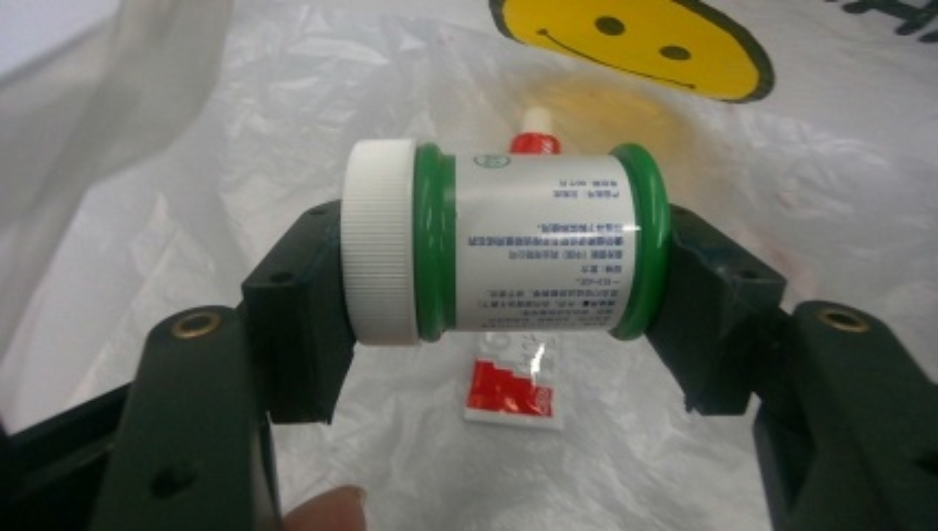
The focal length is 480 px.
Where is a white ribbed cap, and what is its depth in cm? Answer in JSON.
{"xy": [377, 308], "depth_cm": 9.2}
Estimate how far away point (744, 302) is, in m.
0.07
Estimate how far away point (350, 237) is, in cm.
8.8
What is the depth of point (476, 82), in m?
0.23
